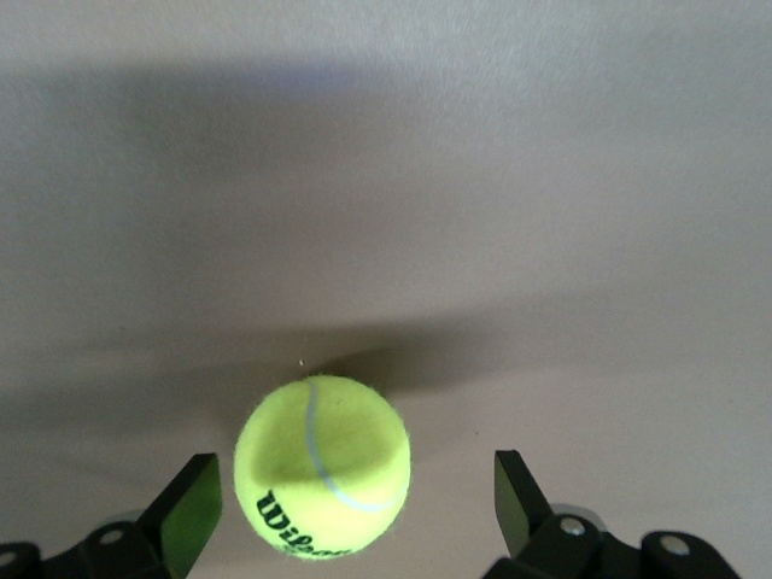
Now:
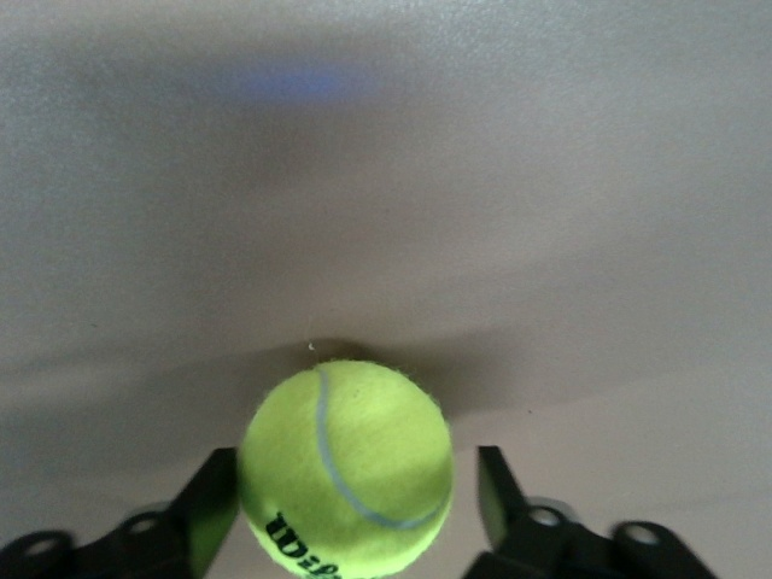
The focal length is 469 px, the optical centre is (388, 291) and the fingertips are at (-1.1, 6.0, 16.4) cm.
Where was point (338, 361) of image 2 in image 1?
[325, 376]
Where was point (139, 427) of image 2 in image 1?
[140, 409]
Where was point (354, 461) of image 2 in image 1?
[333, 454]
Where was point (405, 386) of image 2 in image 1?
[377, 400]
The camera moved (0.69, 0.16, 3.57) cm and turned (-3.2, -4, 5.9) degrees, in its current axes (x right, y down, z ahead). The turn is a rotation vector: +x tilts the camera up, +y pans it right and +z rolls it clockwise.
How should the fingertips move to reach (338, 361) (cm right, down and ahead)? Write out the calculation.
Match in image 1: (325, 376)
Lens distortion: small
Without the rotation = (325, 376) rotated by (3.2, 4, -5.9) degrees = (366, 353)
Disparity in x = 366 - 338 = 28 px
Pixels from centre = 366 - 388 = -22 px
Depth = (focal length * move right - pixels from centre * move ahead) / disparity = (469 * 0.69 - (-22) * 3.57) / 28 = (323.61 - (-78.54)) / 28 = 402.15 / 28 = 14.4 cm
Right of the camera = (x - centre x) * depth / focal length = (338 - 388) * 14.4 / 469 = -1.5 cm
Down from the camera = (y - centre y) * depth / focal length = (361 - 291) * 14.4 / 469 = 2.1 cm
Offset = (right, down, depth) - fingertips = (-1.5, 2.1, 14.4) - (-1.1, 6.0, 16.4) = (-0.4, -3.9, -2.0) cm
If I closed now, would that point be between the fingertips? no
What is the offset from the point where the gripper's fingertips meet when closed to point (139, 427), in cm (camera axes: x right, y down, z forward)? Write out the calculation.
Match in image 1: (140, 409)
Lens distortion: small
Without the rotation = (140, 409) rotated by (3.2, 4, -5.9) degrees = (195, 400)
Disparity in x = 195 - 139 = 56 px
Pixels from centre = 195 - 388 = -193 px
Depth = (focal length * move right - pixels from centre * move ahead) / disparity = (469 * 0.69 - (-193) * 3.57) / 56 = (323.61 - (-689.01)) / 56 = 1012.62 / 56 = 18.1 cm
Right of the camera ~ -9.8 cm
Down from the camera ~ 5.3 cm
Offset = (right, down, depth) - fingertips = (-9.8, 5.3, 18.1) - (-1.1, 6.0, 16.4) = (-8.7, -0.7, 1.7) cm
If I closed now, would that point be between the fingertips? no
